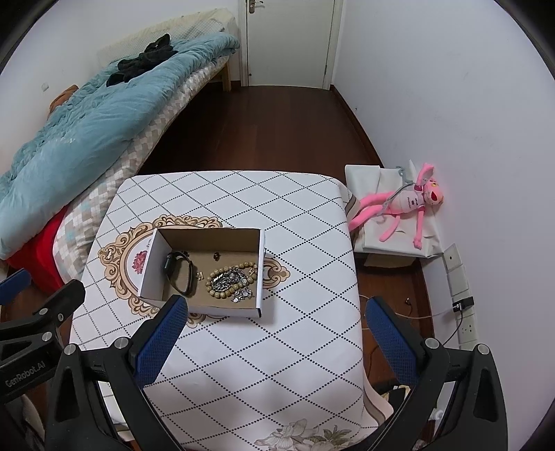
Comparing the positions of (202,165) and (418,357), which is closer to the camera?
(418,357)

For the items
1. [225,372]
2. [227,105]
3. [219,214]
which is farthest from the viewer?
[227,105]

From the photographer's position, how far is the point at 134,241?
374 millimetres

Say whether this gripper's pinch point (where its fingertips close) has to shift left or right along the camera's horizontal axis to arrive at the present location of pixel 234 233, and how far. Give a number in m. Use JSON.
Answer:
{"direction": "left", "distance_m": 0.065}

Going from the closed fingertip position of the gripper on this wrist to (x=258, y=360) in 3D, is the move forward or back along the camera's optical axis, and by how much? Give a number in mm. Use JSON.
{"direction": "forward", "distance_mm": 151}

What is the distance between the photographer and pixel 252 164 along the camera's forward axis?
1.152 m

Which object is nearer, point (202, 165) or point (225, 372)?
point (225, 372)

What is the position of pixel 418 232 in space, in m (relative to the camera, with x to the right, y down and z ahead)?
(0.523, -0.010, 0.665)

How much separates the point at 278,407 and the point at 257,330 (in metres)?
0.131

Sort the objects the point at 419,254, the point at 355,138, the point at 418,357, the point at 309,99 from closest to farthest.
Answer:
the point at 418,357, the point at 419,254, the point at 355,138, the point at 309,99

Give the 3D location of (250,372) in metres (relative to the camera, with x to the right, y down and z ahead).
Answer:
(-0.039, 0.203, 0.269)

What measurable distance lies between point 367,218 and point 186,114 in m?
1.655

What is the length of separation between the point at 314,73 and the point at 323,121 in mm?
809

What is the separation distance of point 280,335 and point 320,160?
1110 millimetres

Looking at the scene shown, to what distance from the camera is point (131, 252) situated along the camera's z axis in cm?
36.2

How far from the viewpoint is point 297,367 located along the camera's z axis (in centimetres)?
27.5

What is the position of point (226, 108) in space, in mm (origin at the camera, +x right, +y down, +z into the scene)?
(-422, -1077, 1542)

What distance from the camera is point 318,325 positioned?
1.017 ft

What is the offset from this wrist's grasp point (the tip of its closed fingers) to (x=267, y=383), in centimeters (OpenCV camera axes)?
(-1.4, 18.2, 13.2)

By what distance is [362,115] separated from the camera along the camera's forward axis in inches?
49.74

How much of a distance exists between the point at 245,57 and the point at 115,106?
172.0 centimetres

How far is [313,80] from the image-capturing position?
177.1 cm

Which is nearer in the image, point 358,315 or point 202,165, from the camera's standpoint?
point 358,315

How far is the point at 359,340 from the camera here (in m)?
0.296

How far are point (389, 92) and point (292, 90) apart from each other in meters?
1.252

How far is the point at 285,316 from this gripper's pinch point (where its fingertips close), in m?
0.209

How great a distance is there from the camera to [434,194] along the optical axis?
0.583 metres
